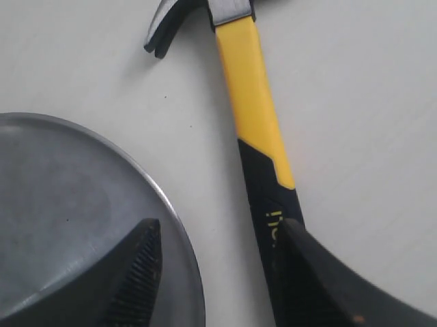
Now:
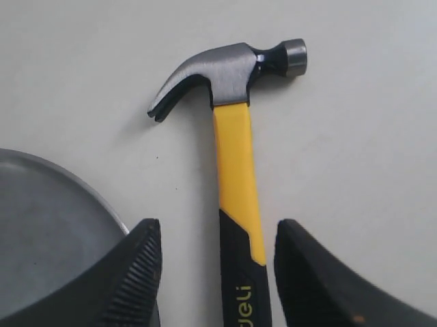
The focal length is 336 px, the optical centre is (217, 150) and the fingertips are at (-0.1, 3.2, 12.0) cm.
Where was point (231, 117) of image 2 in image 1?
[236, 36]
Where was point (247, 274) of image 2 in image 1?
[276, 200]
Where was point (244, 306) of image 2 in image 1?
[276, 231]
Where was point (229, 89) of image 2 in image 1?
[229, 3]
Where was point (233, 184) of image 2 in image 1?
[248, 110]
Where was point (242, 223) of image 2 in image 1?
[264, 149]
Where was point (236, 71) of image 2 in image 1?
out of view
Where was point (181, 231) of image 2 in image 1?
[203, 169]
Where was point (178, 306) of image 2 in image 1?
[212, 240]
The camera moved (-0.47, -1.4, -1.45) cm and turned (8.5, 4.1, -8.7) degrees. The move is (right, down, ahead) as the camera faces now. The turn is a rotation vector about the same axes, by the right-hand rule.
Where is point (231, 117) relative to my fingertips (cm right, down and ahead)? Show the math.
Match in image 1: (236, 36)
Lens distortion: small
Corrected for the turn = (236, 36) rotated by (-8.5, -4.1, 8.7) degrees = (224, 92)
Disparity in y = 92 - 117 = -25 px
Pixels from centre = 92 - 150 = -58 px
Depth = (focal length * move down - pixels from centre * move ahead) / disparity = (336 * (-1.4) - (-58) * (-1.45)) / (-25) = (-470.4 - 84.1) / (-25) = -554.5 / (-25) = 22.2 cm
Right of the camera = (x - centre x) * depth / focal length = (231 - 217) * 22.2 / 336 = 0.9 cm
Down from the camera = (y - centre y) * depth / focal length = (117 - 150) * 22.2 / 336 = -2.2 cm
From the fingertips = (right, down, depth) - fingertips = (0.9, -2.2, 22.2) - (-0.1, 3.2, 12.0) = (1.0, -5.4, 10.2) cm
If I closed now, would that point be between the fingertips? no
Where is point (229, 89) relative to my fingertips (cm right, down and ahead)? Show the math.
Match in image 1: (229, 3)
Lens distortion: small
Corrected for the turn = (229, 3) rotated by (-8.5, -4.1, 8.7) degrees = (222, 61)
Disparity in y = 61 - 89 = -28 px
Pixels from centre = 61 - 150 = -89 px
Depth = (focal length * move down - pixels from centre * move ahead) / disparity = (336 * (-1.4) - (-89) * (-1.45)) / (-28) = (-470.4 - 129.05) / (-28) = -599.45 / (-28) = 21.4 cm
Right of the camera = (x - centre x) * depth / focal length = (229 - 217) * 21.4 / 336 = 0.8 cm
Down from the camera = (y - centre y) * depth / focal length = (89 - 150) * 21.4 / 336 = -3.9 cm
From the fingertips = (right, down, depth) - fingertips = (0.8, -3.9, 21.4) - (-0.1, 3.2, 12.0) = (0.9, -7.1, 9.4) cm
If I closed now, would that point be between the fingertips? no
